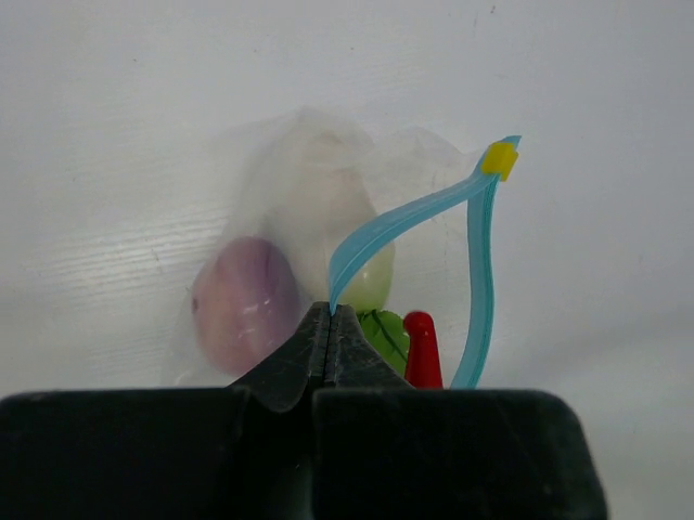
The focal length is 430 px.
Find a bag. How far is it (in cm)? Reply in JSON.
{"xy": [331, 199], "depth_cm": 28.7}
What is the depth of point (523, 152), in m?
0.32
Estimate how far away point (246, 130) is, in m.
0.28
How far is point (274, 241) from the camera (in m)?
0.28
